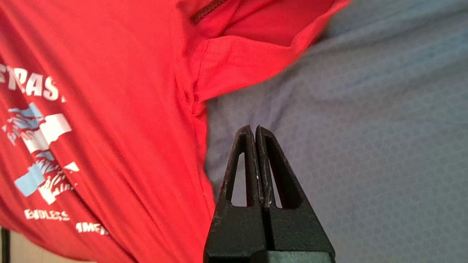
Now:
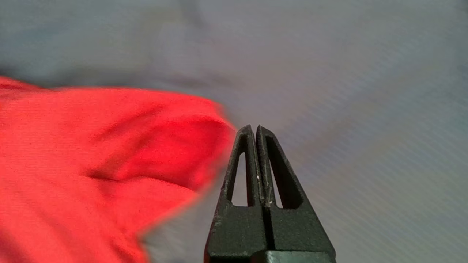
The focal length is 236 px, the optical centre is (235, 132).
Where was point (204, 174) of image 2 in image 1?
[280, 39]
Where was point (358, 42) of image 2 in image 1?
out of view
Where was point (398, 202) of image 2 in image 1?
out of view
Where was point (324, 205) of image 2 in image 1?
[419, 115]
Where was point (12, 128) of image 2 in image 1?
out of view
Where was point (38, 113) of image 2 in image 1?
out of view
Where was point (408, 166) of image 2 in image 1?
out of view
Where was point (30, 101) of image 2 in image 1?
out of view
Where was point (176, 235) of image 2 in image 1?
[228, 111]
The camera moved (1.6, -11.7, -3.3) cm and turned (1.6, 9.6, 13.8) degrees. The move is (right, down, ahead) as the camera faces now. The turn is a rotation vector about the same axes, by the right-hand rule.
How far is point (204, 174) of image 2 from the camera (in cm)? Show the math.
Same point in image 1: (280, 39)
Lens distortion: small
Without the rotation = (280, 39) rotated by (-1.6, -9.6, -13.8) degrees = (218, 44)
Shift in y = 44 − 174 = -130 px
Pixels from centre = 44 − 132 = -88 px
Depth = (focal length × move down − pixels from centre × move ahead) / shift = (236 × (-11.7) − (-88) × (-3.3)) / (-130) = (-2761.2 − 290.4) / (-130) = -3051.6 / (-130) = 23.5 cm
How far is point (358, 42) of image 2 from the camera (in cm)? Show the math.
Same point in image 1: out of view, so can't triangulate
Depth by eye ≈ 23.3 cm
